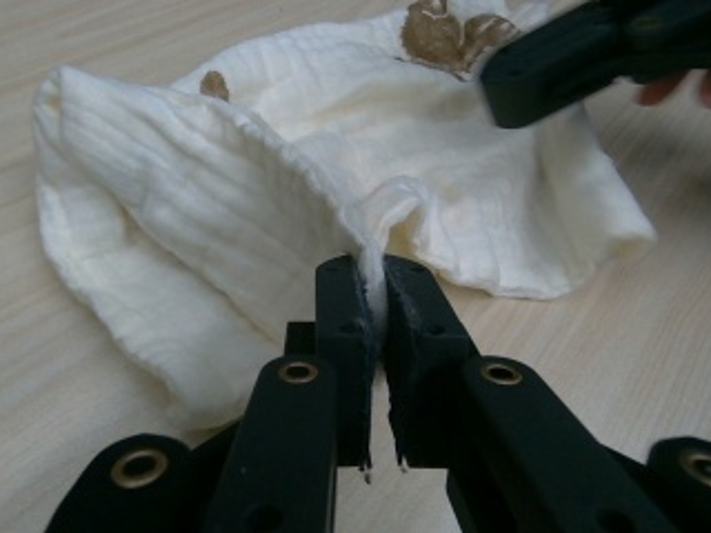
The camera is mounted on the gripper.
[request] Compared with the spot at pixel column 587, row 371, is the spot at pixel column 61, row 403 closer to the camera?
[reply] yes
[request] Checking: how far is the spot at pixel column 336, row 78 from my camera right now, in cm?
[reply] 20.3 centimeters
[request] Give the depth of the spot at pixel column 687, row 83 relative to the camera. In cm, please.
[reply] 29.3 centimeters
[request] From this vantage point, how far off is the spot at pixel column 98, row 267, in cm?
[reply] 14.4 centimeters
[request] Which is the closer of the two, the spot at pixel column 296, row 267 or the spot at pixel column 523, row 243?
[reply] the spot at pixel column 296, row 267
